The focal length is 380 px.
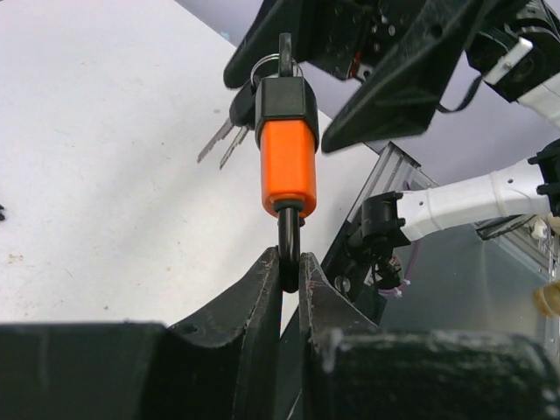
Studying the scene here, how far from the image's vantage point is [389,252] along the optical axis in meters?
0.60

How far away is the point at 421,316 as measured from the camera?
0.68m

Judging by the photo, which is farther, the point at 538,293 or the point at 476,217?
the point at 538,293

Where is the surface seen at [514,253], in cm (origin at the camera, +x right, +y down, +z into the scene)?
(55.9, 10.3, 86.0)

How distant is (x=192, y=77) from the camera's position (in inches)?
29.33

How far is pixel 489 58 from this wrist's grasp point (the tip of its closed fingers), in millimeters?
246

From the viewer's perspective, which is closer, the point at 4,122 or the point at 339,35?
the point at 339,35

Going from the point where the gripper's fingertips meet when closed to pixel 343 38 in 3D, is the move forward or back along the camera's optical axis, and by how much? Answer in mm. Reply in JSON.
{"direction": "forward", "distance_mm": 98}

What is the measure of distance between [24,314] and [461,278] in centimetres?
74.4

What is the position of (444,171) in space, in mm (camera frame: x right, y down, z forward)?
(375, -87, 841)

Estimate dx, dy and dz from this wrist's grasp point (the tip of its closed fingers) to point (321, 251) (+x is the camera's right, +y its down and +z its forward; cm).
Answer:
(7.0, 5.5, 51.7)

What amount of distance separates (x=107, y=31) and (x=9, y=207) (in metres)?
0.39

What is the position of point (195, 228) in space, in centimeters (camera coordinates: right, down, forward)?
(-13.1, 2.9, 60.2)

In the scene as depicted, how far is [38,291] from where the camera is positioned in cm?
48.8

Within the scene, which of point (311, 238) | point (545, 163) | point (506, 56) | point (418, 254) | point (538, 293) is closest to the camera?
point (506, 56)

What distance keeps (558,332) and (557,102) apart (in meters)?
0.69

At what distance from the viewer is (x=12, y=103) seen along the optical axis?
59.0 cm

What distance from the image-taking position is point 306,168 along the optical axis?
0.12 metres

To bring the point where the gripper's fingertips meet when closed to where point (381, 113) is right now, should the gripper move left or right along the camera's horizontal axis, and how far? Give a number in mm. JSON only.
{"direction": "right", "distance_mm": 52}

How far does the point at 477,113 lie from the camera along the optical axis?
0.71 metres

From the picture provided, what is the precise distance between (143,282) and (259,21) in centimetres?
41.4

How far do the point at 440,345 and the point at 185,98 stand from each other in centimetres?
74.0

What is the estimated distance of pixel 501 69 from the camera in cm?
28.4

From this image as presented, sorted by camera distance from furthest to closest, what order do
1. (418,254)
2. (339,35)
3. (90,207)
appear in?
(418,254) > (90,207) > (339,35)

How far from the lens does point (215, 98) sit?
2.430ft

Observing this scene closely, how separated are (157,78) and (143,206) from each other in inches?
10.49
